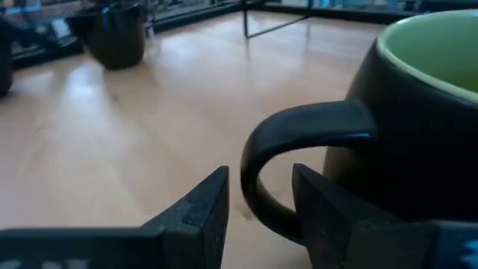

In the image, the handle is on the right.
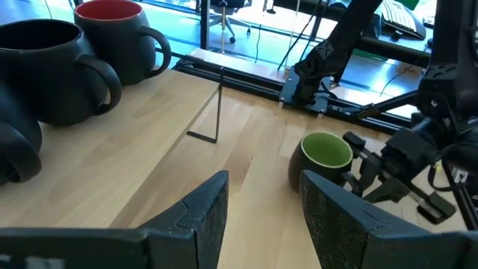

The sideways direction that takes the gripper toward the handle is left.
